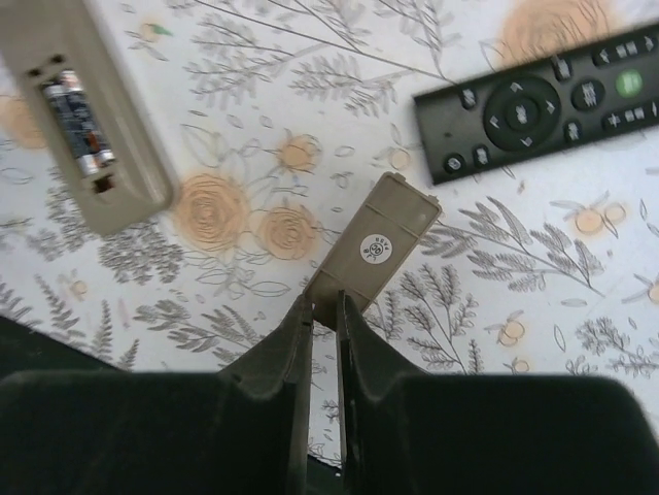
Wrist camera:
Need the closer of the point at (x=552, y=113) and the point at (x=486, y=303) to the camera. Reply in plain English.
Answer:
Measured from the camera, the closer of the point at (x=552, y=113) and the point at (x=486, y=303) is the point at (x=552, y=113).
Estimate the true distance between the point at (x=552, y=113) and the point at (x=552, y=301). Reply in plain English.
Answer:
The 3D distance between the point at (x=552, y=113) and the point at (x=552, y=301) comes to 8.5 centimetres.
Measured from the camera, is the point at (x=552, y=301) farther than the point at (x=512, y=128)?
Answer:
yes
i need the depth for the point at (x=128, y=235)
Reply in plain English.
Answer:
From the lens, the point at (x=128, y=235) is about 21.4 centimetres away.
